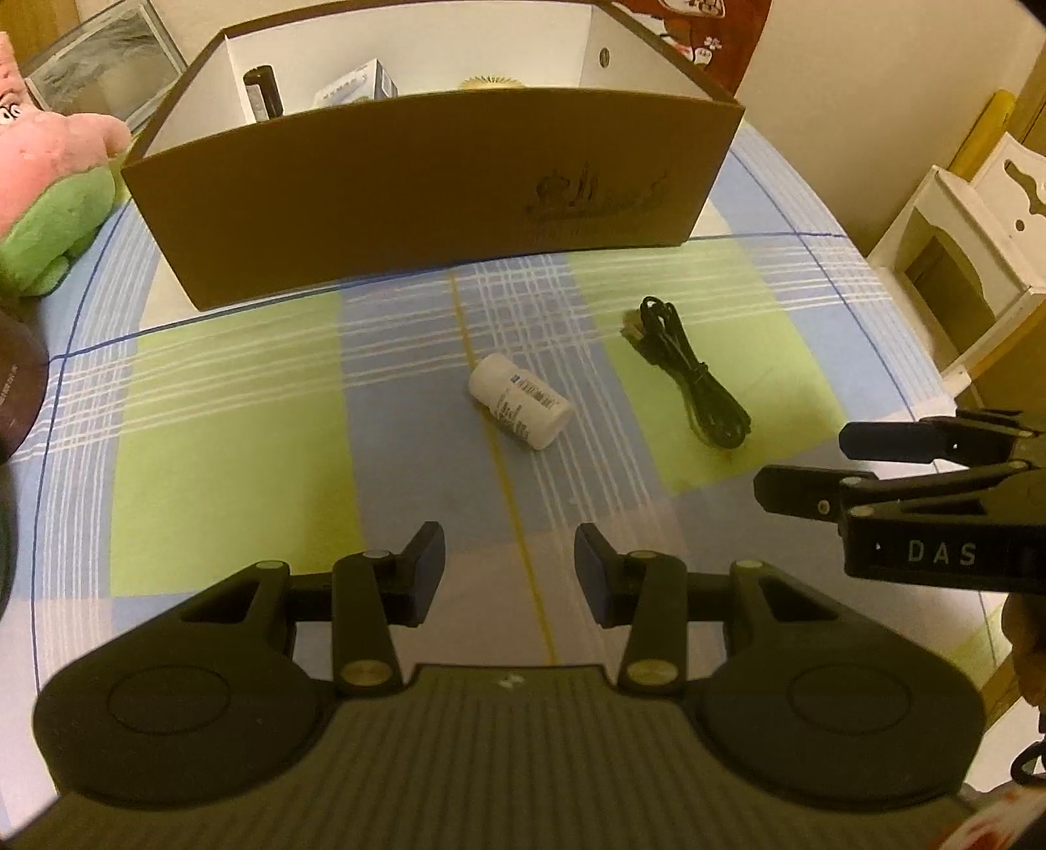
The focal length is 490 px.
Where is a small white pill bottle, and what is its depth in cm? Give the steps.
Position in the image: (520, 400)
Edges: (474, 367), (560, 432)
Size in the image = √((560 − 474)² + (432 − 367)²) = 108 px
True size ≈ 5.1 cm
Depth = focal length × true size / size in the image = 490 × 5.1 / 108 = 23.1 cm
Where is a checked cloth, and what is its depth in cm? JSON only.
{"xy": [229, 458], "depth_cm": 22.5}
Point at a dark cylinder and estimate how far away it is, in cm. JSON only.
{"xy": [262, 91], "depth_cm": 27.3}
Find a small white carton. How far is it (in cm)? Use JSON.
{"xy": [355, 81], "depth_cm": 31.5}
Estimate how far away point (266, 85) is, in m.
0.272
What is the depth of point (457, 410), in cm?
24.9
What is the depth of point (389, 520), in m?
0.218
